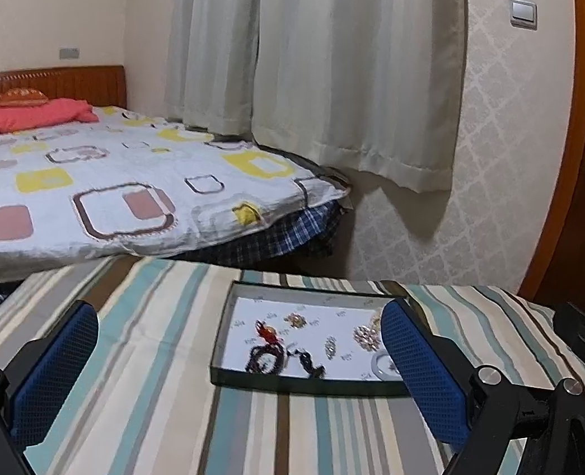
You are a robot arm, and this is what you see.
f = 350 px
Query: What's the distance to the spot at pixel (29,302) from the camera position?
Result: 46.3 cm
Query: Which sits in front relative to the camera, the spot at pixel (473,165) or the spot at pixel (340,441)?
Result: the spot at pixel (340,441)
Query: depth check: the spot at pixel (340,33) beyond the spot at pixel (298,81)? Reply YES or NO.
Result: NO
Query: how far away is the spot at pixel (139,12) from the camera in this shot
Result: 205.6 cm
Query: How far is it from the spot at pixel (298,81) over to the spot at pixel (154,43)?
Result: 154.2 cm
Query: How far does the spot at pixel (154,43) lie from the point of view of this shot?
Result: 202.9 cm
